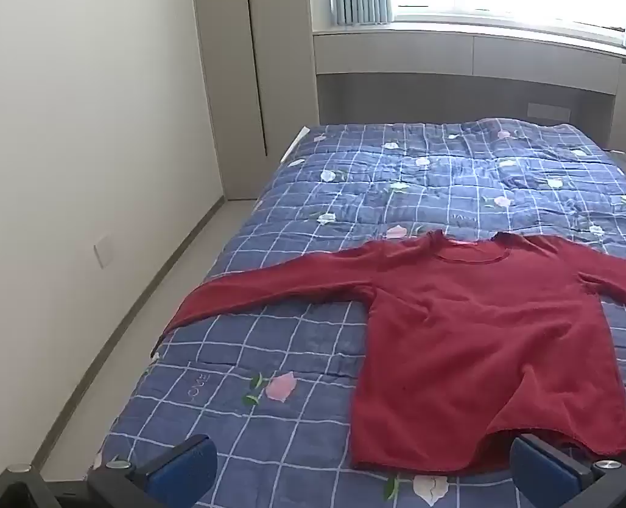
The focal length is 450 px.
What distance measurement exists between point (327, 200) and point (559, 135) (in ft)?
2.886

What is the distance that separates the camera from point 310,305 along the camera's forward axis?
29.93 inches

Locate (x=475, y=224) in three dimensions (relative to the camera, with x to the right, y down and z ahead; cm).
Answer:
(34.9, -7.0, 95.4)

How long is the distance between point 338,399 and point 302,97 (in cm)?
180.0

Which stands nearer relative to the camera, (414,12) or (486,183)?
(486,183)

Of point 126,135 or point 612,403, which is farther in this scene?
point 126,135

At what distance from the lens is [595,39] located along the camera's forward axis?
79.73 inches

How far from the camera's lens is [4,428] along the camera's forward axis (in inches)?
40.93

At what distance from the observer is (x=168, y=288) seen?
1.876 meters

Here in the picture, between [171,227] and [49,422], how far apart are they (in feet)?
3.336

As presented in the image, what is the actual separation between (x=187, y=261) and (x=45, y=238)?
2.739ft

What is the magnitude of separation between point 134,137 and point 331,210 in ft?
3.437

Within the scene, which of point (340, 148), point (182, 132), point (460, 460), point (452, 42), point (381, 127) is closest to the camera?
point (460, 460)

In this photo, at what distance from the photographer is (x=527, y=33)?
184.5 cm

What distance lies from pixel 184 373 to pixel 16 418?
872 millimetres

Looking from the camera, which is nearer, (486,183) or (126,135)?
(486,183)

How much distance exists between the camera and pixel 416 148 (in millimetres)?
1390

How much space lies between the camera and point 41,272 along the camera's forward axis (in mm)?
1241

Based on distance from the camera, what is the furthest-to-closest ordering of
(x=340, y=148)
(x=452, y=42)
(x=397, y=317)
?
1. (x=452, y=42)
2. (x=340, y=148)
3. (x=397, y=317)

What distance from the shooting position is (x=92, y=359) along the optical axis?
4.827ft

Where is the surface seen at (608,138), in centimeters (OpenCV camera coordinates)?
(136.7, -61.3, 180.5)

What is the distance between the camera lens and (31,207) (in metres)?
1.194

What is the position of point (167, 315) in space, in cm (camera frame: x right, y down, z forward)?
(-57.5, 22.6, 173.3)
